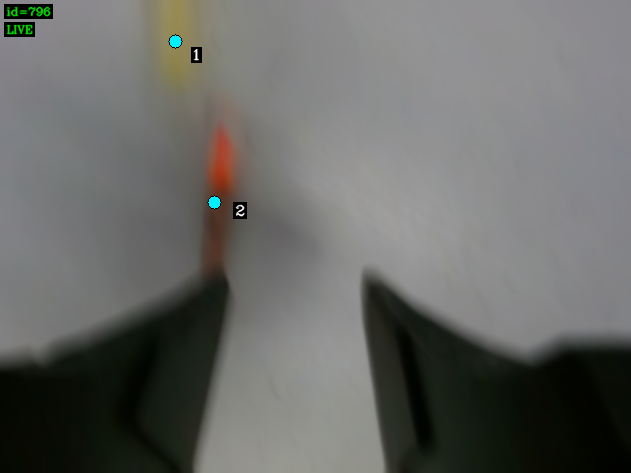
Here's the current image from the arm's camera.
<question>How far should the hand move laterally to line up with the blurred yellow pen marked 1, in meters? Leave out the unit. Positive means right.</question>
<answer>-0.057</answer>
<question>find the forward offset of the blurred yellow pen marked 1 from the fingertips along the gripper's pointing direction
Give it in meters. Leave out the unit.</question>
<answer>0.103</answer>
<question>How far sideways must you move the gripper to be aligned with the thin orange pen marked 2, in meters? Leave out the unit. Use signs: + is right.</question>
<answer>-0.042</answer>
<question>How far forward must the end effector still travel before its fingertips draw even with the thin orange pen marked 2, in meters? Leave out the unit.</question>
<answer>0.057</answer>
